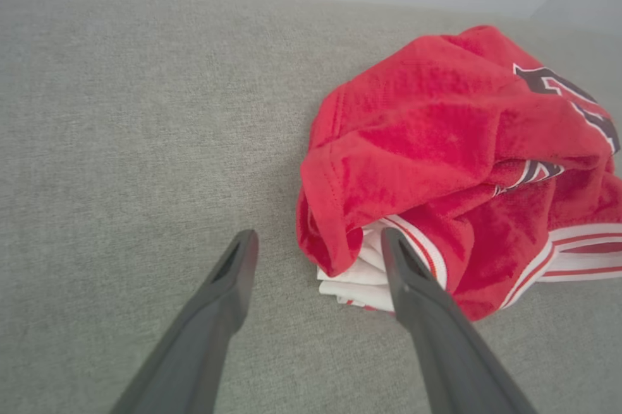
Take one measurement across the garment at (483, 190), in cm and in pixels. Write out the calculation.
Actual size ~ 18.0 cm
Edge pixels: (445, 35), (511, 304)
Apparent size = sqrt((511 - 445)**2 + (304 - 35)**2) = 277 px
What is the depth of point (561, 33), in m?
0.380
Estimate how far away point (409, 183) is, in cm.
15.8
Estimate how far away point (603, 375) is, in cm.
20.6
